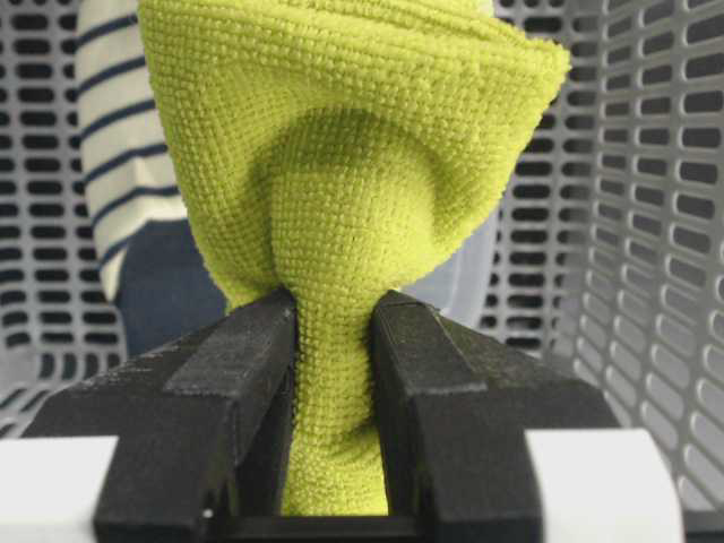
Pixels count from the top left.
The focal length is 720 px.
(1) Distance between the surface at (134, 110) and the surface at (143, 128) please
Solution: 0.9 centimeters or so.
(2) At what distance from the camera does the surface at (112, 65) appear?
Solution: That's 31.4 centimeters.
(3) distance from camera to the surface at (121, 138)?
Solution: It's 31.6 centimeters away.
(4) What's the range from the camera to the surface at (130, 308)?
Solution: Somewhere near 35.8 centimeters.
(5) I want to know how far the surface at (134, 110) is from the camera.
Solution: Looks like 31.4 centimeters.
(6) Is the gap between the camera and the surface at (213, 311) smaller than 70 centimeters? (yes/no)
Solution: Yes
